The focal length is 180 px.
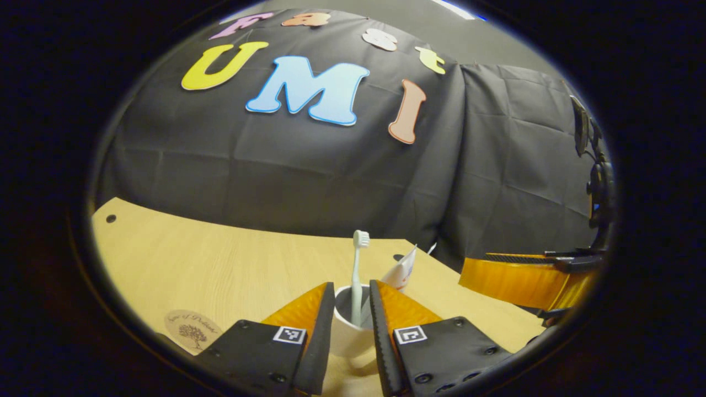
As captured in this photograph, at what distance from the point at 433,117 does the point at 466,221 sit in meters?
0.596

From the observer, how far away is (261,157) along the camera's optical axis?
50.0 cm

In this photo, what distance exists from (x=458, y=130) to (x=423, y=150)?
26.7 centimetres

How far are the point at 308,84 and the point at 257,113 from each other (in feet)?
0.705

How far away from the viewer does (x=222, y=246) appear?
1.065 ft

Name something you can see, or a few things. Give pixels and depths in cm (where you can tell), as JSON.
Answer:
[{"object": "toothbrush", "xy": [357, 275]}, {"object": "round wooden coaster", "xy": [193, 330]}, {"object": "toothpaste tube", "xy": [401, 271]}, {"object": "bench", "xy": [220, 264], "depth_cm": 26.6}, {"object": "white cup", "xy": [348, 336]}]

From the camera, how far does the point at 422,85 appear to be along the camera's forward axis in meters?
0.644

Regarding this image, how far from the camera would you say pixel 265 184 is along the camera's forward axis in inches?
20.87

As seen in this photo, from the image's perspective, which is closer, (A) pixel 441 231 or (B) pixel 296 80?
(B) pixel 296 80

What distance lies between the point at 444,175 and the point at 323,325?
2.874 ft

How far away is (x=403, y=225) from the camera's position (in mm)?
802

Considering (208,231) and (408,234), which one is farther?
(408,234)

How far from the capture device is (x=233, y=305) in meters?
0.188

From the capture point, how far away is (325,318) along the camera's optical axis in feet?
0.258

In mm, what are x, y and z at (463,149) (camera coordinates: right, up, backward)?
(562, 330, -743)

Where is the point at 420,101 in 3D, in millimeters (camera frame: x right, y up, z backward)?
(313, 561, -658)

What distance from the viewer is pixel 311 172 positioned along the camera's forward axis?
0.587 m

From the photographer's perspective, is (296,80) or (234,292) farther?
(296,80)
